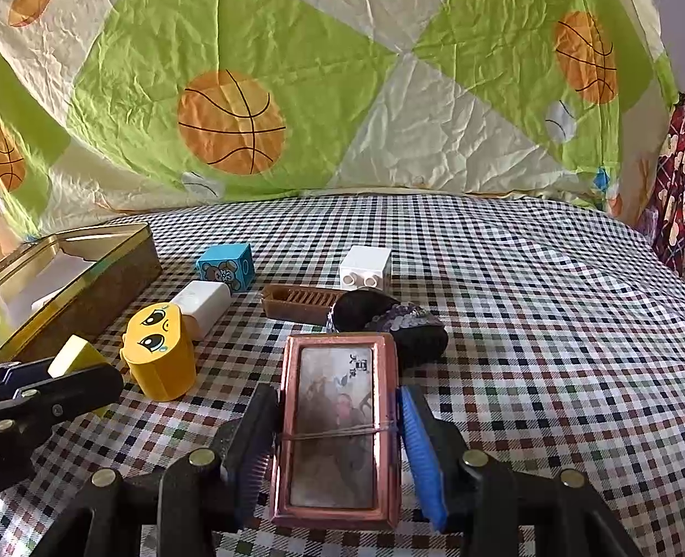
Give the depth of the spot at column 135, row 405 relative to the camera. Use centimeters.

I'd estimate 16.4 cm.

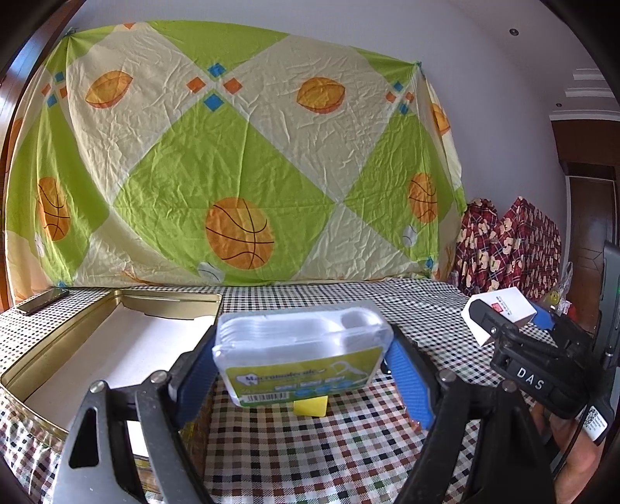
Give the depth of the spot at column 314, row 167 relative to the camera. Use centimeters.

I'd estimate 52.9 cm.

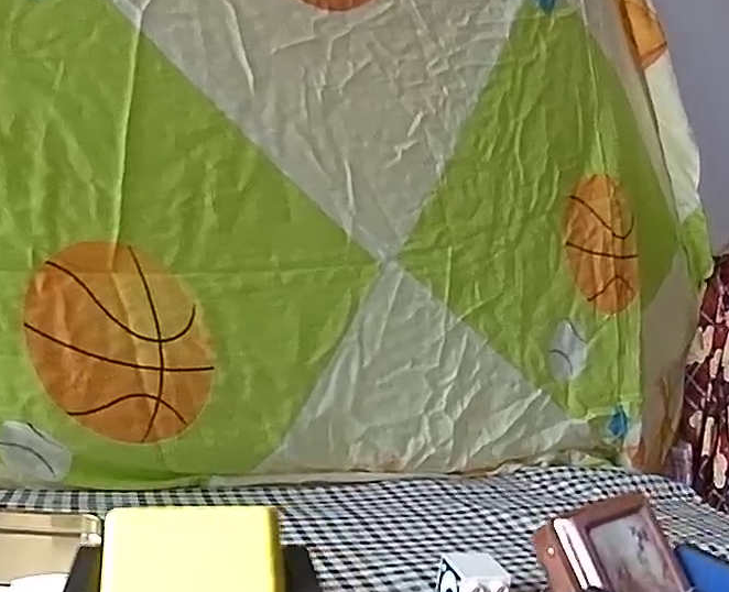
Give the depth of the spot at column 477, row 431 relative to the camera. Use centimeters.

I'd estimate 67.3 cm.

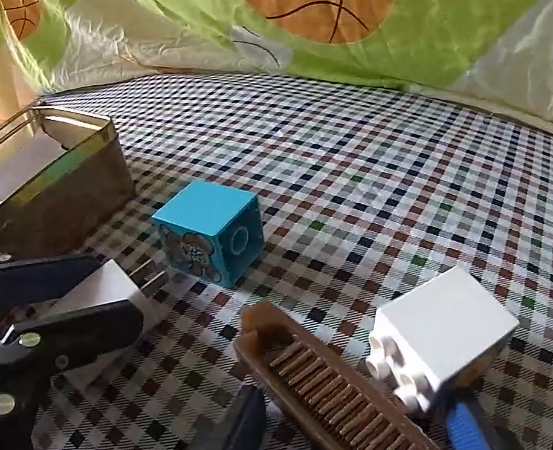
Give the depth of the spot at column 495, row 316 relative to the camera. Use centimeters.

I'd estimate 10.0 cm.

